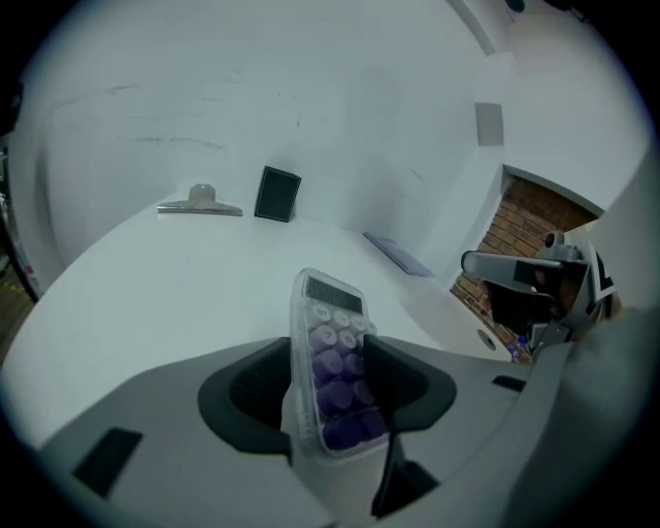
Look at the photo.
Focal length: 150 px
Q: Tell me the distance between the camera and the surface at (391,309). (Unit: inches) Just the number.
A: 10.2
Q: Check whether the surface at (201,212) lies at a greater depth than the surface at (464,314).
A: nope
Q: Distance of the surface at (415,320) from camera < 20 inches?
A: yep
